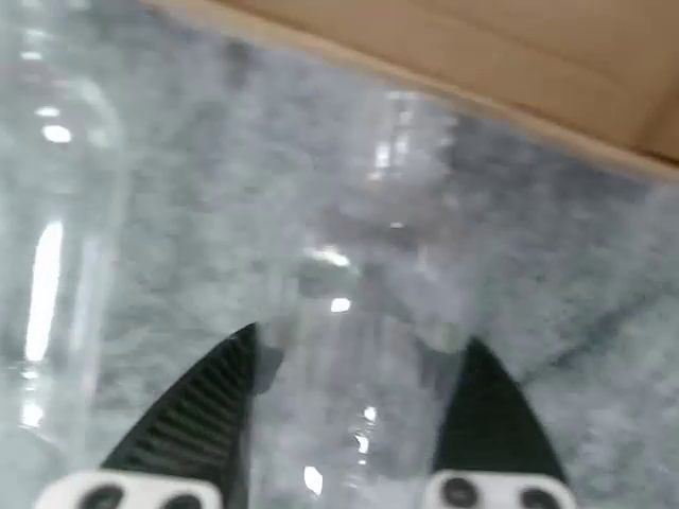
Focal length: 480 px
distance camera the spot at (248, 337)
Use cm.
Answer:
11.2 cm
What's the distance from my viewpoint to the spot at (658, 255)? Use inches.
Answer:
4.3 in
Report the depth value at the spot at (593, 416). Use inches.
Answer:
5.0 in
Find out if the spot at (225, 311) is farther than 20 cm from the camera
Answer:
no
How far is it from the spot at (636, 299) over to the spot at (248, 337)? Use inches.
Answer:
3.6 in
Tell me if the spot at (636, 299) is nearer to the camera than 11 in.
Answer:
yes
